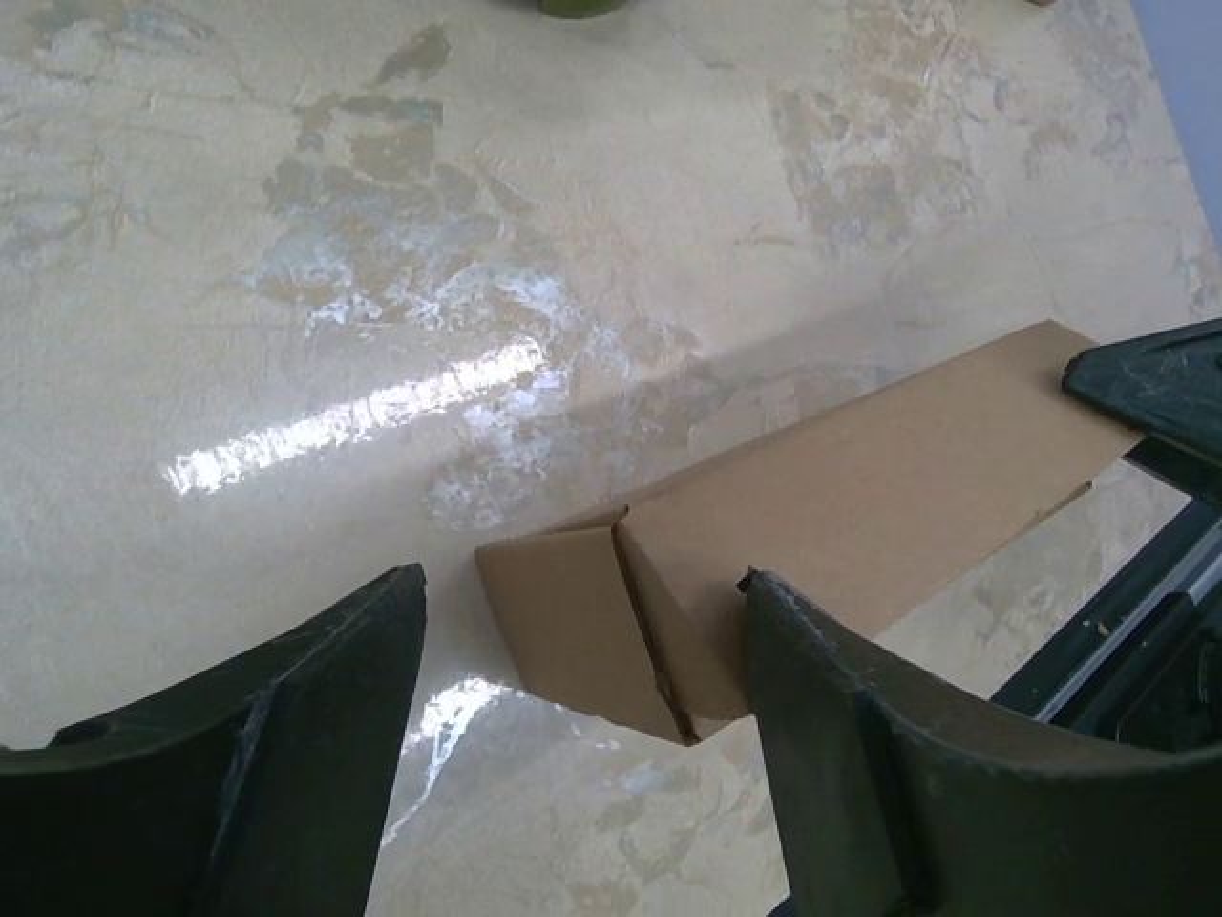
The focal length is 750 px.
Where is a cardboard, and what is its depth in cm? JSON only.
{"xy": [884, 495], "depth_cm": 17.4}
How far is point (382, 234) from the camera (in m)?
0.236
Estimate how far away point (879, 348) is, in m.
0.341
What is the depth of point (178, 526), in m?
0.197
